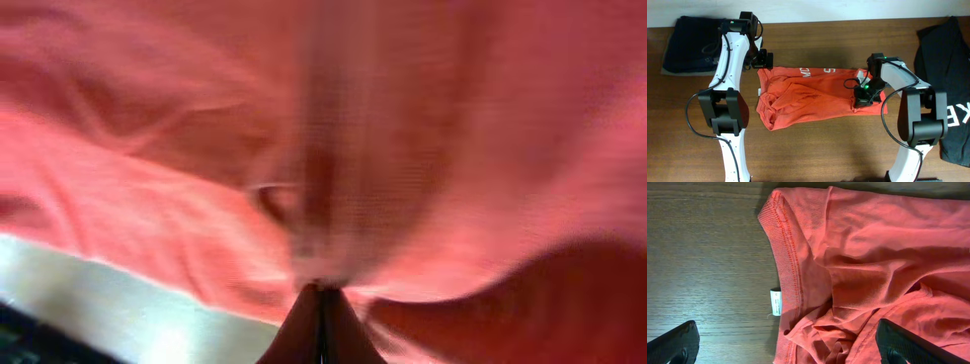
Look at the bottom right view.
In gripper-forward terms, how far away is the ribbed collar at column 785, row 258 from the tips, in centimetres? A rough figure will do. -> 10 cm ahead.
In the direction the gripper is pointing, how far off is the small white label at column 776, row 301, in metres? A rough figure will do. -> Looks like 0.10 m.
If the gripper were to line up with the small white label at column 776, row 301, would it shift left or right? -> left
